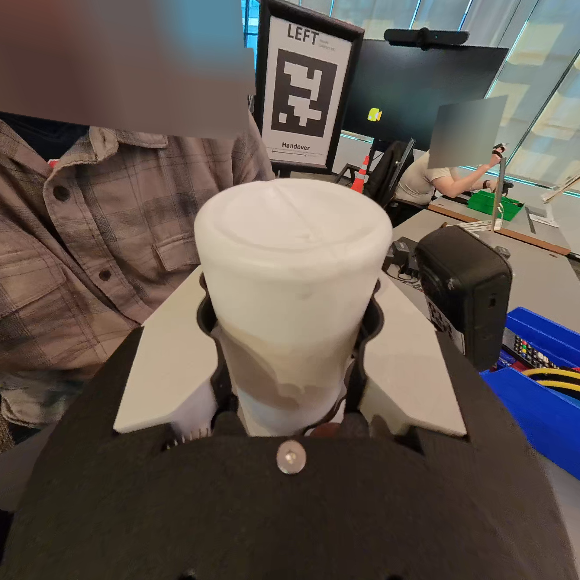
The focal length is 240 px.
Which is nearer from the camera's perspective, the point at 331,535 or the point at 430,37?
the point at 331,535

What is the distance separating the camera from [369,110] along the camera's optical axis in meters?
3.316

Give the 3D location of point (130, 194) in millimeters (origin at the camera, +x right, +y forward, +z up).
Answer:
(-166, 254, 99)

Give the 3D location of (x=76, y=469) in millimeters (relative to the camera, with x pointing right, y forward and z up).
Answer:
(-44, 51, -37)

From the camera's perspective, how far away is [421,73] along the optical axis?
2.825 metres

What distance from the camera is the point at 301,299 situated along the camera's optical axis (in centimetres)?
7.8

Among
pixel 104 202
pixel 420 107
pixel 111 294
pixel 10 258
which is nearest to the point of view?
pixel 10 258

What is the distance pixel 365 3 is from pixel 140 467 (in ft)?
20.526

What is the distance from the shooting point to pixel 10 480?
22.5 cm

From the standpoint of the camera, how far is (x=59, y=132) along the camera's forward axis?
0.215 metres

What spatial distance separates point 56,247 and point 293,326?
0.264m

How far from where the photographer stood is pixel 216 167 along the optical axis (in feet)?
0.973

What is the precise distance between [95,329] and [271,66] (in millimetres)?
635

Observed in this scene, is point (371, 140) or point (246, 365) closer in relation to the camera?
point (246, 365)

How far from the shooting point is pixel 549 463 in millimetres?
329

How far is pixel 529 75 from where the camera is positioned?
3.251 m

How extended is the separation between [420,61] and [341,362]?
4064mm
